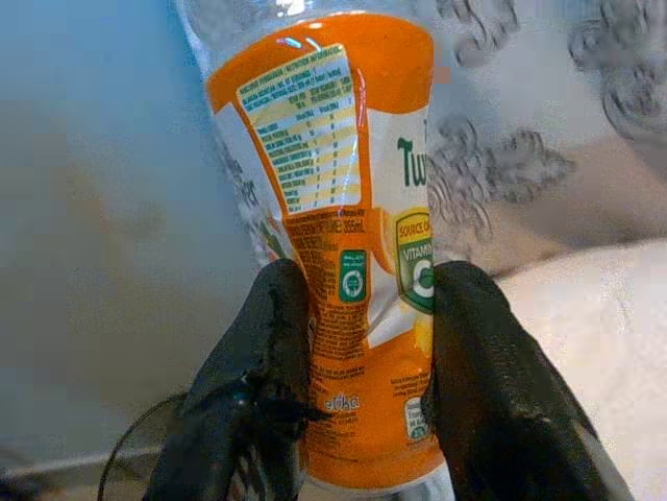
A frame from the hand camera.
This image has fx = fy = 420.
> Give me the range from the camera to the spot at <577, 366>.
[a] 89.5 cm [b] 26.9 cm [c] 14.7 cm [d] 49.0 cm
[b] 26.9 cm
> Give me the range from the camera to the spot at <482, 106>.
[a] 17.4 cm [b] 29.1 cm [c] 10.5 cm [d] 48.6 cm
[b] 29.1 cm
> Give me the range from the camera to the spot at <355, 172>.
[a] 13.3 cm [b] 7.7 cm
[b] 7.7 cm
> Give me the range from the camera to the spot at <622, 336>.
[a] 27.6 cm [b] 13.4 cm [c] 6.5 cm
[a] 27.6 cm
> Give me the range from the camera to the spot at <463, 67>.
[a] 121.5 cm [b] 57.9 cm [c] 255.0 cm [d] 27.6 cm
[d] 27.6 cm
